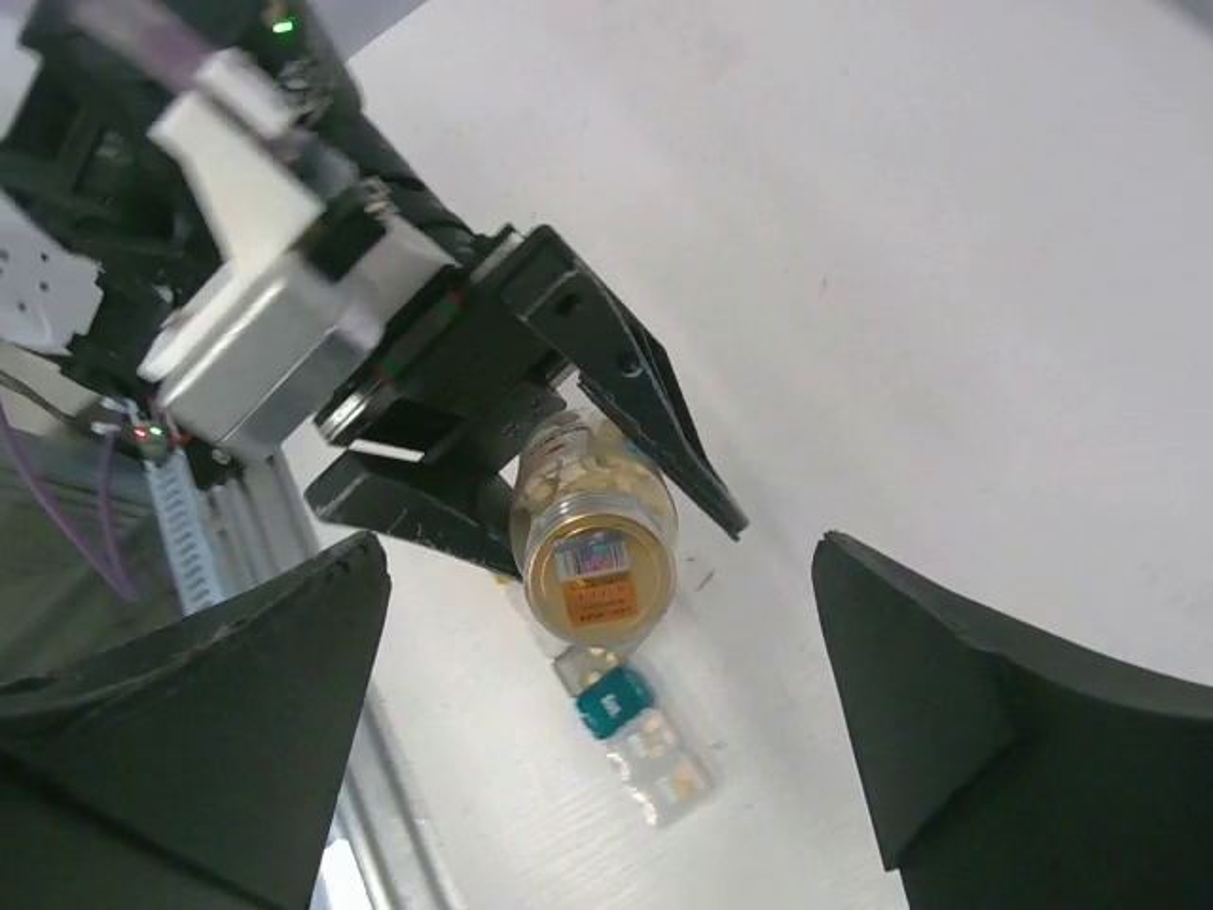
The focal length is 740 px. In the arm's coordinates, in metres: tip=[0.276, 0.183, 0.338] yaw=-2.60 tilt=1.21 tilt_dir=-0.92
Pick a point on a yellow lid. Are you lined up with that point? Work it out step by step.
Yellow lid: pixel (599, 573)
Spot straight below the gripper: (646, 576)
Offset right in the picture ≈ -0.011 m
Offset up in the picture ≈ 0.001 m
Picture right, in the arm's axes = (cos(yaw), sin(yaw)) = (cos(-2.60), sin(-2.60)) = (-0.857, -0.516)
Picture up, in the arm's axes = (-sin(yaw), cos(yaw)) = (0.516, -0.857)
Move = offset right · picture right + offset up · picture up = -0.011 · (-0.857, -0.516) + 0.001 · (0.516, -0.857) = (0.010, 0.005) m
New position = tip + move = (0.276, 0.183) + (0.010, 0.005) = (0.286, 0.188) m
Distance to move = √(0.010² + 0.005²) = 0.011 m
Lined up (within 0.02 m)? 0.011 < 0.02, so yes
